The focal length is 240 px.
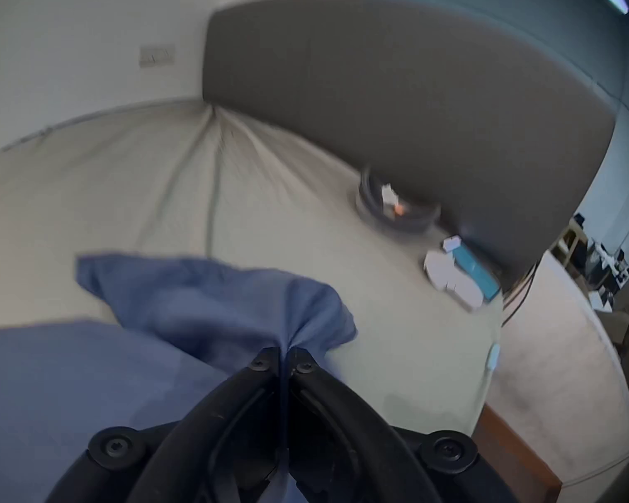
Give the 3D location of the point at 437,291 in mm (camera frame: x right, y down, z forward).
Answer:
(204, 66, 356)

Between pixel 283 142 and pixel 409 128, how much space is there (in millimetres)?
346

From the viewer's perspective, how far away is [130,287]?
0.193m

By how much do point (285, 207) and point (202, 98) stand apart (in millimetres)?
967

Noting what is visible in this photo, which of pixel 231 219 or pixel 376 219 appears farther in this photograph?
pixel 376 219

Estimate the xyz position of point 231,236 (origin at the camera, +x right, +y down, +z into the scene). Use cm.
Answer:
(-11.5, -2.1, 31.6)

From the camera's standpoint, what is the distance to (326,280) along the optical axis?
307mm

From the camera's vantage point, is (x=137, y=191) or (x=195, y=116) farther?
(x=195, y=116)

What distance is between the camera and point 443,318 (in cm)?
31.8

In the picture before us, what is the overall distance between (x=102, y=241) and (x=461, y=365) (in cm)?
52.7

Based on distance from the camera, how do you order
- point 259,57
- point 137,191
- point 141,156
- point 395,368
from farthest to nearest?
point 259,57 → point 141,156 → point 137,191 → point 395,368

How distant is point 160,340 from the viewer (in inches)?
6.73

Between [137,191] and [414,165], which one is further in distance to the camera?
[414,165]

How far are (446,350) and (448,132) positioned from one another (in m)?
0.409

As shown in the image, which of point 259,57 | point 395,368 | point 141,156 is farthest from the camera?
point 259,57

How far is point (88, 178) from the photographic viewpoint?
314mm

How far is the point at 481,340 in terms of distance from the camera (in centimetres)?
30.8

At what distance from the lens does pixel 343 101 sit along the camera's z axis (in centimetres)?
52.6

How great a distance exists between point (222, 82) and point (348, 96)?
0.650m

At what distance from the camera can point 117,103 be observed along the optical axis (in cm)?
67.0

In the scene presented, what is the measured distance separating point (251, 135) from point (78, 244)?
1.749ft

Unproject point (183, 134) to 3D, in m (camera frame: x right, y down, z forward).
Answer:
(-0.355, -0.327, 0.535)

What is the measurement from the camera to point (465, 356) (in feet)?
0.906
